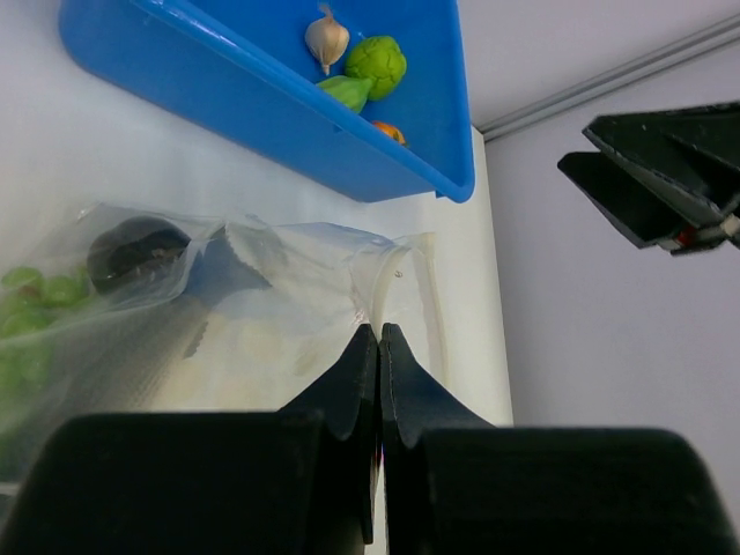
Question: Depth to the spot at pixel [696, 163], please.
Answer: 228 mm

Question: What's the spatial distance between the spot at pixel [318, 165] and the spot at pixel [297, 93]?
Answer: 132 mm

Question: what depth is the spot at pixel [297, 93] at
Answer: 304 mm

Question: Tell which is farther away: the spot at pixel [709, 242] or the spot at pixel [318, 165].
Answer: the spot at pixel [318, 165]

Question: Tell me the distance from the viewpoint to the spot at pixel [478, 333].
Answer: 702 mm

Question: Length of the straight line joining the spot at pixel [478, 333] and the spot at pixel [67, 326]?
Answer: 562 mm

